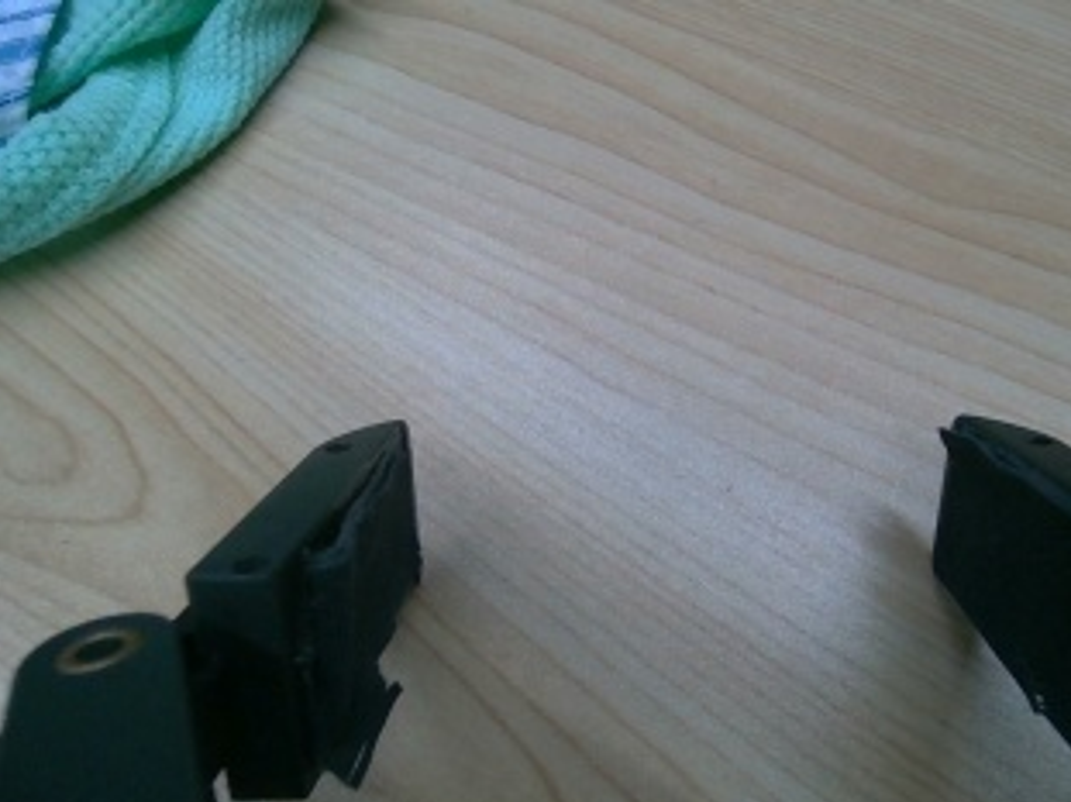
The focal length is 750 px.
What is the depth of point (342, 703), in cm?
6.8
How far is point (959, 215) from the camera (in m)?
0.140
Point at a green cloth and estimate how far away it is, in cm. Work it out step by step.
Position in the image: (156, 70)
Edges: (45, 51), (136, 197)
Size in pixels = √((136 - 45)² + (197 - 51)²) = 172 px
Physical size ≈ 3.2 cm
Depth = focal length × physical size / size in pixels = 750 × 3.2 / 172 = 14.0 cm
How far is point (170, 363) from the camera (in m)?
0.124
